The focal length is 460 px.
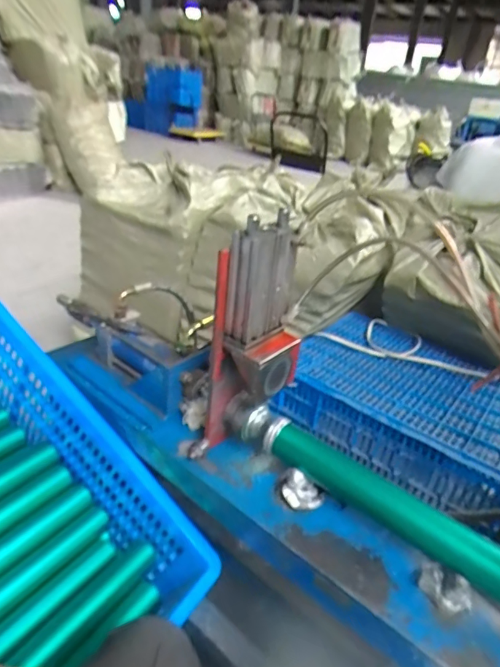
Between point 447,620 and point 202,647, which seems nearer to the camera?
point 447,620

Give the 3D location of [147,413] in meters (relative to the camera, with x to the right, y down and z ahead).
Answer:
(-0.167, 0.130, 0.744)

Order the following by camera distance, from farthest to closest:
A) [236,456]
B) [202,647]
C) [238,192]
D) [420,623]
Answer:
[238,192], [202,647], [236,456], [420,623]

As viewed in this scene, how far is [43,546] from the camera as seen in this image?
0.774m

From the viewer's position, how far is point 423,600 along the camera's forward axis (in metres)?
0.530

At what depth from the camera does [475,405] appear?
108.8 cm

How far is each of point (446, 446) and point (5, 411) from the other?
0.909 meters

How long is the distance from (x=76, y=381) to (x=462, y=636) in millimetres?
665

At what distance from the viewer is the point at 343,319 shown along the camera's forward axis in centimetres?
144.9

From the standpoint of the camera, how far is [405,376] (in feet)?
3.832

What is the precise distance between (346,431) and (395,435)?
120 mm

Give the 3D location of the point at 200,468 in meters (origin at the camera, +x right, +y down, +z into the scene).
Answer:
(-0.072, 0.197, 0.666)

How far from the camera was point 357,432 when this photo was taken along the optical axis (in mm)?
1085

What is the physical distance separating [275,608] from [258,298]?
0.661 metres

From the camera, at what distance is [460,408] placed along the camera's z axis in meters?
1.073

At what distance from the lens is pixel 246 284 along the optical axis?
54.9 cm

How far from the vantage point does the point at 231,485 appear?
2.139ft

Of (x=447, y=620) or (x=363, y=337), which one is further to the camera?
(x=363, y=337)

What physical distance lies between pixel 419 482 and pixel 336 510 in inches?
18.58

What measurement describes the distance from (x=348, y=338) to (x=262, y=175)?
24.80 inches

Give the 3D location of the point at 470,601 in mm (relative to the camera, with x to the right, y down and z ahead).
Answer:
(253, 308, 523)

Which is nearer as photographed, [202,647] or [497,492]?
[202,647]

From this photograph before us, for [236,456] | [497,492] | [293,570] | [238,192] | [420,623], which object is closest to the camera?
[420,623]
